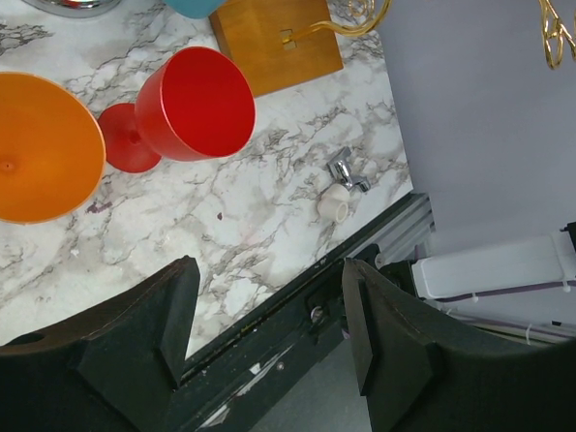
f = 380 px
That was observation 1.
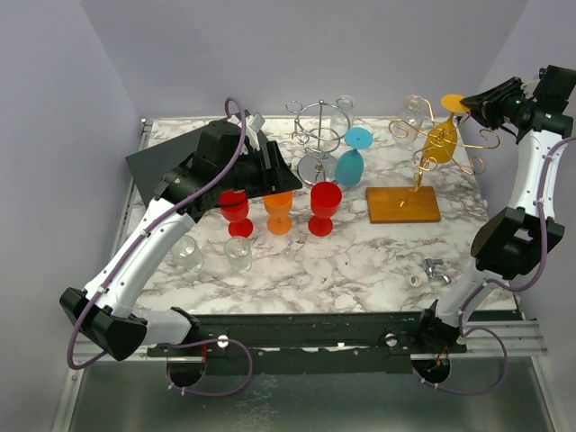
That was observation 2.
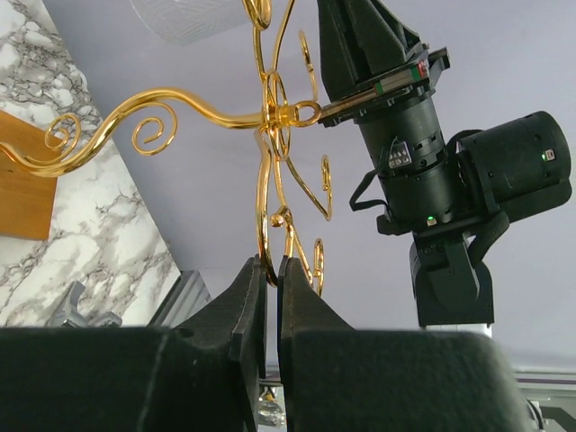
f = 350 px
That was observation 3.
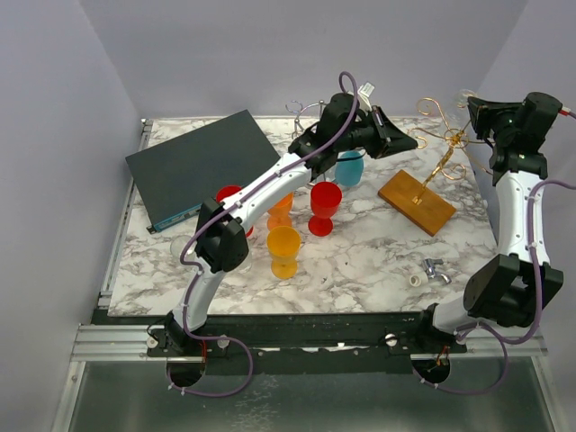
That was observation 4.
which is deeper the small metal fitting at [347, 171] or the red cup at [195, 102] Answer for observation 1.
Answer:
The small metal fitting
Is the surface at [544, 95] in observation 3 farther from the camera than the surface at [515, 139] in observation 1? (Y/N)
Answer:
N
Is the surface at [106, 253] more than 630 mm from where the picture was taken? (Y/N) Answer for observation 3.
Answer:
N
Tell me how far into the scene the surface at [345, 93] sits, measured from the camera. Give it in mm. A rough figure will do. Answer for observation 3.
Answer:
235 mm
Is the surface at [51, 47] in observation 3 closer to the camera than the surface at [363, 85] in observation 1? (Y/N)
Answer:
Y
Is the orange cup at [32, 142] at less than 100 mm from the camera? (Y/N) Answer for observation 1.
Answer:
N
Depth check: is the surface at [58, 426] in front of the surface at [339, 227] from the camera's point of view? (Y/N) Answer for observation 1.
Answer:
Y
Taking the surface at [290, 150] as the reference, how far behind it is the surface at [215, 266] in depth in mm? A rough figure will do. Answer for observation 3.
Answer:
166 mm
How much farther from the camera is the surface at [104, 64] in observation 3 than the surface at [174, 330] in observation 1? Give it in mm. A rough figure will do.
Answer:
362 mm
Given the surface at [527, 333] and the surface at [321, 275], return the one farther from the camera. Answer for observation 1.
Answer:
The surface at [527, 333]
